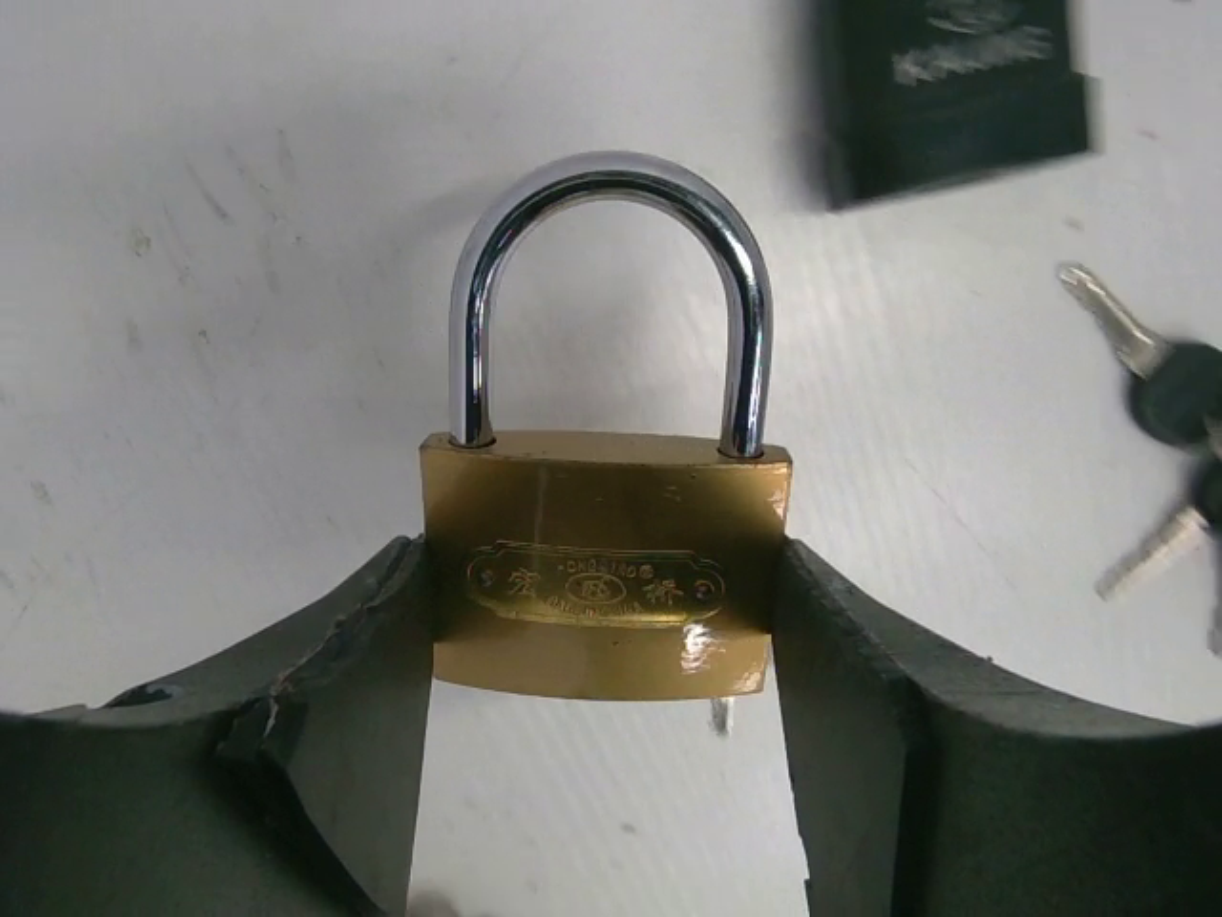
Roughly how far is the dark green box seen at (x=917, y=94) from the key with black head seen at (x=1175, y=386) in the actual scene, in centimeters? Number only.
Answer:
11.0
